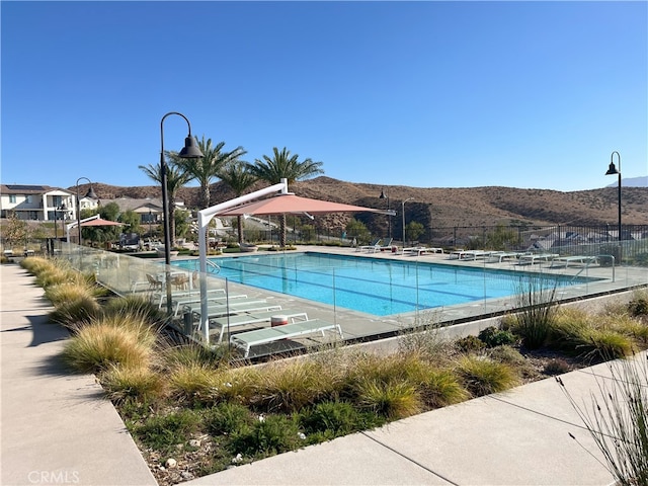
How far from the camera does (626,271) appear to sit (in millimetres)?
11836

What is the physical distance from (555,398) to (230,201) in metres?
6.37

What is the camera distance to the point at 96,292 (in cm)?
1270

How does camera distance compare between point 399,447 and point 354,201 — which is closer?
point 399,447

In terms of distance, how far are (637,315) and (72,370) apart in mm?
9580

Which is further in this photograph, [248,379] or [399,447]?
[248,379]

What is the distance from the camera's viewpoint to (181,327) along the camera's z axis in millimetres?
8047

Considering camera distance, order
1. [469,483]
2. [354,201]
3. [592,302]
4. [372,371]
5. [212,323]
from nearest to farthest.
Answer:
[469,483] < [372,371] < [212,323] < [592,302] < [354,201]

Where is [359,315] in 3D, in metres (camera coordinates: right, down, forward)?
(0.65, 1.31, 8.94)

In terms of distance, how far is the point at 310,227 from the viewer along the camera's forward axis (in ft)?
136

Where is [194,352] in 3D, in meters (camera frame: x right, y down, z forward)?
(-1.62, 1.38, 6.21)

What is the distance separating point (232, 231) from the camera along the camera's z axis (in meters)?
46.7

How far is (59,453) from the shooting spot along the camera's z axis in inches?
158

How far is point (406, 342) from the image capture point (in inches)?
252

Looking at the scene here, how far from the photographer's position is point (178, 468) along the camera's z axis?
3783mm

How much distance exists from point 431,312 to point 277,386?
3.64m

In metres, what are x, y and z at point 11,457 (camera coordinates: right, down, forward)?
(-2.53, 1.73, 4.00)

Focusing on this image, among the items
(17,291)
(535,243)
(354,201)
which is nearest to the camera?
(17,291)

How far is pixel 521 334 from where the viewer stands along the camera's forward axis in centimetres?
760

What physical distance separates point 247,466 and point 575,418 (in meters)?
3.00

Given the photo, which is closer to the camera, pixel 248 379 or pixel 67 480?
pixel 67 480

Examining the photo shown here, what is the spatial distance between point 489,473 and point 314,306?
6.59m

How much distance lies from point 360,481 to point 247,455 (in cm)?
99
